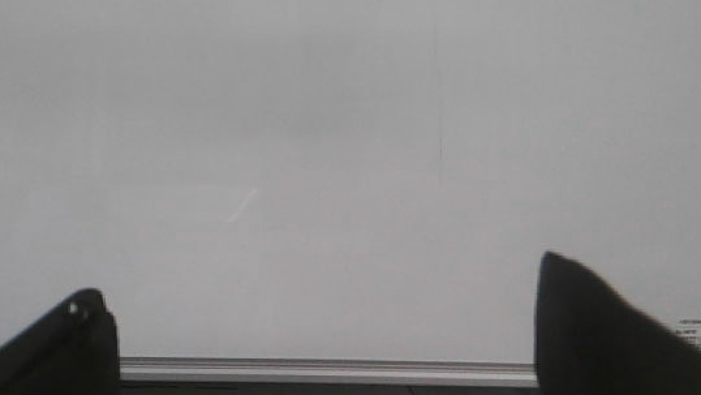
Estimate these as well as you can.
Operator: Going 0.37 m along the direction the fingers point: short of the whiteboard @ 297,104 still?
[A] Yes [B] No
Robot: [B]
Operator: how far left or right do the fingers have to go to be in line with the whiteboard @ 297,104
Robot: Left by 1.5 cm.
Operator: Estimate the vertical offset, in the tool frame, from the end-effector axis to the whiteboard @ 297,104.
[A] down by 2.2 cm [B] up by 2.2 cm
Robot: [A]
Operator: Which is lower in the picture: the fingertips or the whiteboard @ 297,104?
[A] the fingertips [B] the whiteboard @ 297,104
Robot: [A]
